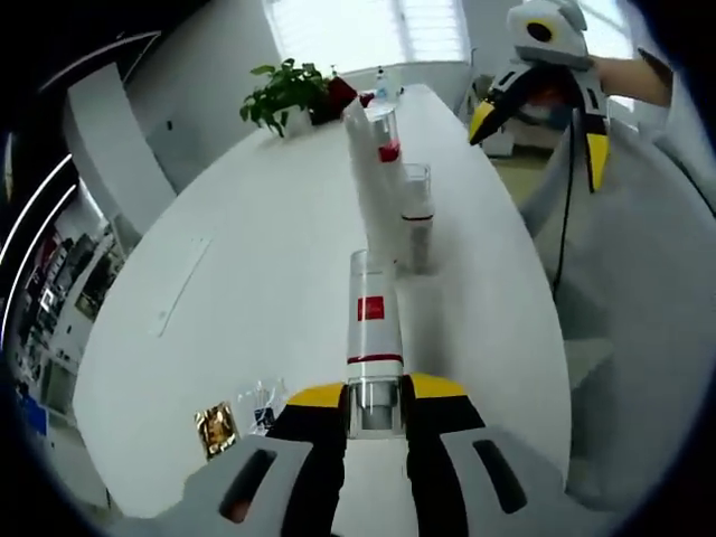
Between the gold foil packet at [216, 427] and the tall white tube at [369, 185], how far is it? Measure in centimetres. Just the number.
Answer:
29.7
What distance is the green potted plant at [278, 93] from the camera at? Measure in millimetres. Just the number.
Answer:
647
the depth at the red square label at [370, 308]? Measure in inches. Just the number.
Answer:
5.2
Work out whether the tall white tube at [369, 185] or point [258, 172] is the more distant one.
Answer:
point [258, 172]
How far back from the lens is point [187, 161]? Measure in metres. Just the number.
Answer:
2.312
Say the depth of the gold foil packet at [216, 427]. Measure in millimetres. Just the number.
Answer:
183
